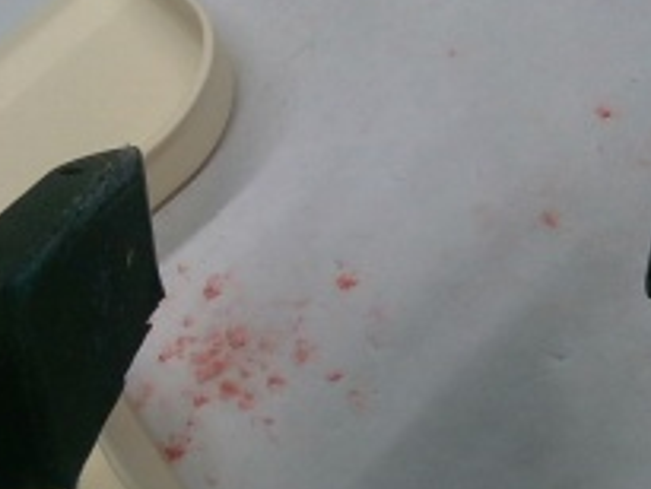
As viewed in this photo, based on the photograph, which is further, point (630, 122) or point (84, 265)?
point (630, 122)

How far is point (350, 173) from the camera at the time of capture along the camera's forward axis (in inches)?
6.51

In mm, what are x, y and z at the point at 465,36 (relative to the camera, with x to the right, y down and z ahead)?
(36, -53, 172)

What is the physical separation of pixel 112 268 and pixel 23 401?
0.02 m

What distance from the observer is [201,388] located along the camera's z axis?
0.15 metres

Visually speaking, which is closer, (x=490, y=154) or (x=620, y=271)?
(x=620, y=271)

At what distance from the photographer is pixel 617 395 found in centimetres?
12.5

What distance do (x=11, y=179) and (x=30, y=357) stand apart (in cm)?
14.1

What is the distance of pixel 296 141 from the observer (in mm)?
175

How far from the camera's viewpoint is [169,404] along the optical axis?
0.504ft

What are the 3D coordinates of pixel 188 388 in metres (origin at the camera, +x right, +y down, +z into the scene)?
(-0.030, 0.032, 0.154)

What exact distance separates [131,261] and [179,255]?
0.07 meters

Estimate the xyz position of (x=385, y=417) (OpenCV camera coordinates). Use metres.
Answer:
(0.012, 0.034, 0.137)

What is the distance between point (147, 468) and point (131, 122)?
9.6cm

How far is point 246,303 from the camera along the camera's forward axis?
15.9 cm

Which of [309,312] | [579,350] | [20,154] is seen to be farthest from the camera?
[20,154]

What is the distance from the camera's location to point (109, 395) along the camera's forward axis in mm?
92

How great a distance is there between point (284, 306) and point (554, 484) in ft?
0.22

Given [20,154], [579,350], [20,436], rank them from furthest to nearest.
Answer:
[20,154] > [579,350] > [20,436]

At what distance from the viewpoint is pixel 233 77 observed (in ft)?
0.60

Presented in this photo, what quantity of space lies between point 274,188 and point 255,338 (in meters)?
0.04

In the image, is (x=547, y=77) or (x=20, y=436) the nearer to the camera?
(x=20, y=436)

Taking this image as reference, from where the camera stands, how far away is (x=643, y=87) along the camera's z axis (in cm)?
15.0
